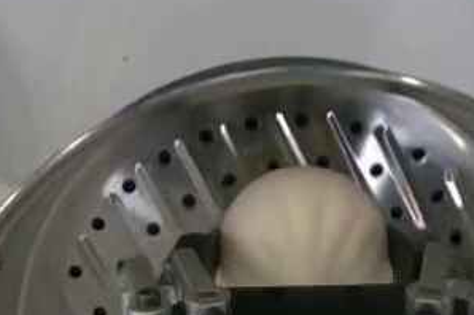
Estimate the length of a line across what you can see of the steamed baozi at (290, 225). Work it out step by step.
True span: about 7.4 cm
Opposite edges: (221, 225), (385, 225)
Span in pixels = 385 - 221 = 164 px
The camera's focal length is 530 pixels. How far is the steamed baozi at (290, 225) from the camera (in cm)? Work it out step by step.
Depth = focal length * true span / span in pixels = 530 * 7.4 / 164 = 23.9 cm
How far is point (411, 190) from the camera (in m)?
0.268
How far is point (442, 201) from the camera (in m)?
0.270
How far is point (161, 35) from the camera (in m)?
0.396
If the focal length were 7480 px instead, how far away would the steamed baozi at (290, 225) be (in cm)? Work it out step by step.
Depth = focal length * true span / span in pixels = 7480 * 7.4 / 164 = 337.5 cm
